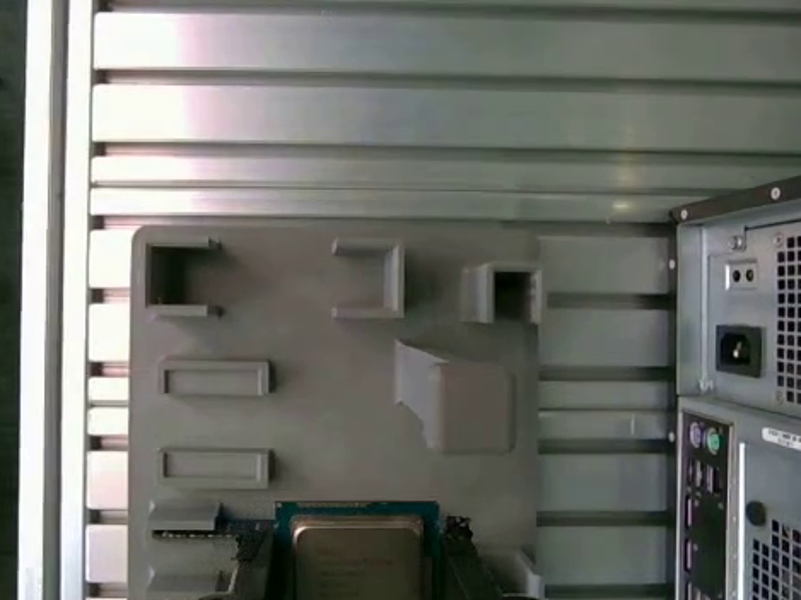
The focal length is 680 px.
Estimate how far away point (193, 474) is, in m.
0.35
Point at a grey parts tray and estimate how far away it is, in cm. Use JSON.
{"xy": [342, 359], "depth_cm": 36.1}
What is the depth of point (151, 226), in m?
0.36
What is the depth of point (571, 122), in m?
0.37
